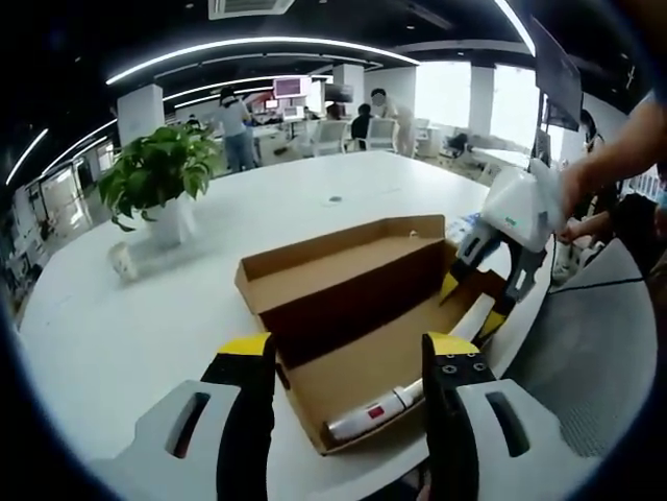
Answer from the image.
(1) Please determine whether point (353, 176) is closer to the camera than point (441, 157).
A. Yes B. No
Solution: A
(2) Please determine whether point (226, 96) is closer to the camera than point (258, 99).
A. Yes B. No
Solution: A
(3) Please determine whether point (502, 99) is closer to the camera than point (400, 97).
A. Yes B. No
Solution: A
